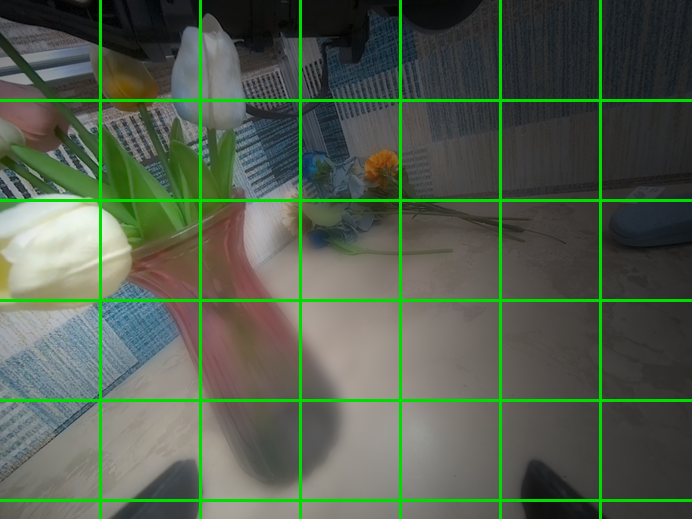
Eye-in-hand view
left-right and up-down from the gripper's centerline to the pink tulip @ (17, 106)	left 18.8 cm / up 8.9 cm
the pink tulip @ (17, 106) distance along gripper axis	15.1 cm
